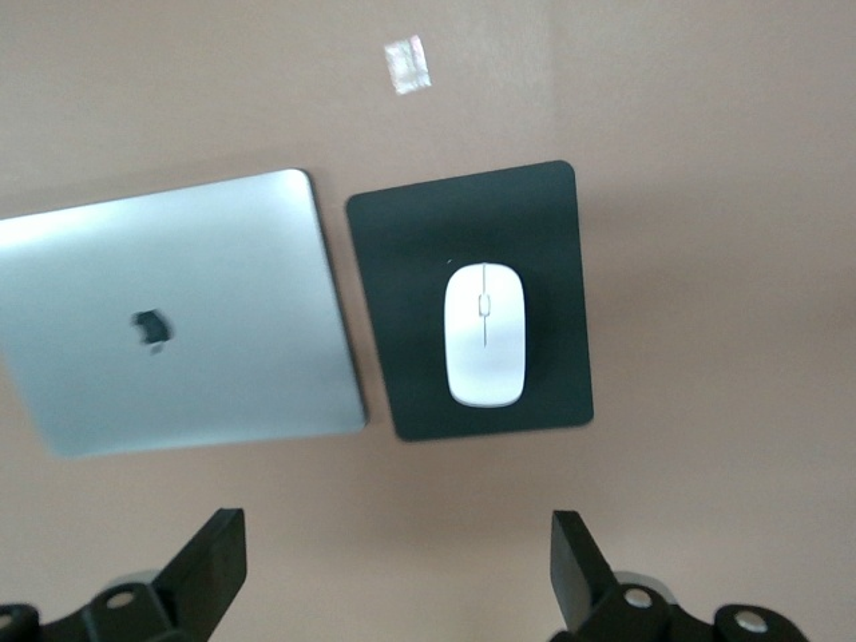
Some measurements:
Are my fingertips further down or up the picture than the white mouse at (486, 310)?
Down
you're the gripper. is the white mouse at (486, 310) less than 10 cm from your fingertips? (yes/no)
No
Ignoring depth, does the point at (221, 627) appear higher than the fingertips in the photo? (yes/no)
No
